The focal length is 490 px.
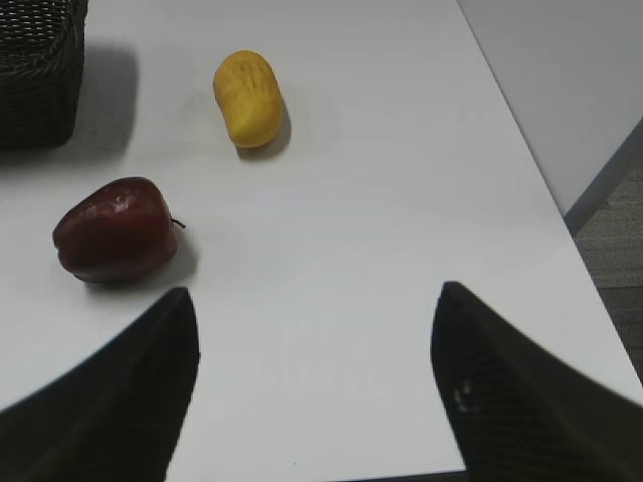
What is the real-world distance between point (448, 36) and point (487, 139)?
0.619 ft

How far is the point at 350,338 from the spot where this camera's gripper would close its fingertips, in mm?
251

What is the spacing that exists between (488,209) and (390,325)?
0.151 m

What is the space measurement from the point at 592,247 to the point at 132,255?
4.469 feet

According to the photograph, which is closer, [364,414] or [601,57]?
[364,414]

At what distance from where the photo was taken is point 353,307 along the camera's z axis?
0.380m

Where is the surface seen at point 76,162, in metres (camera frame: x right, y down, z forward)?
(-0.235, -0.058, 0.472)

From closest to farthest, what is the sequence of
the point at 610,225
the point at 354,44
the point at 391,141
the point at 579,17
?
the point at 579,17 → the point at 391,141 → the point at 354,44 → the point at 610,225

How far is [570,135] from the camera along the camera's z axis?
17.24 inches

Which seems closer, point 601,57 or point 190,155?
point 601,57

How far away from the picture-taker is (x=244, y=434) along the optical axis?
1.059 ft

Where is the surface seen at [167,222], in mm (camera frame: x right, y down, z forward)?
(-118, 0, 372)

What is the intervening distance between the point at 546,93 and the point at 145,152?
389 millimetres

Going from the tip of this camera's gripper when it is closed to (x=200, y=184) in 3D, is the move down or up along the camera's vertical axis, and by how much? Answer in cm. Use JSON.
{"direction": "up", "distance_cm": 6.1}

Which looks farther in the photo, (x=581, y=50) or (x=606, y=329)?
(x=581, y=50)

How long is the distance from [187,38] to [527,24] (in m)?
0.383

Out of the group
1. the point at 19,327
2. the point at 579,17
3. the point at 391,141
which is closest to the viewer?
the point at 19,327

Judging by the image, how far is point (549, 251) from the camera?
41.4 cm

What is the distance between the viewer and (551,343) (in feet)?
1.186

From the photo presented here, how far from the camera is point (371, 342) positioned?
0.362 m

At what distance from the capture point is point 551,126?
462 millimetres

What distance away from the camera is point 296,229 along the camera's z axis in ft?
1.402

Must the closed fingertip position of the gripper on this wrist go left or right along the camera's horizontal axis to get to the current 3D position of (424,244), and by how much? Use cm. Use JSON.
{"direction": "right", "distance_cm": 8.6}

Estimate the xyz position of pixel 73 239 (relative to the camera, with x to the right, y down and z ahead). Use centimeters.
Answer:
(-17.5, 1.2, 34.8)

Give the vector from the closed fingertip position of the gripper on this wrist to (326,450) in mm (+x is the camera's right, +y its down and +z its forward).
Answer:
(3, 119, 195)

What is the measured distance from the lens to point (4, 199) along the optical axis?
0.444 m

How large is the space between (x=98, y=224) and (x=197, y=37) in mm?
339
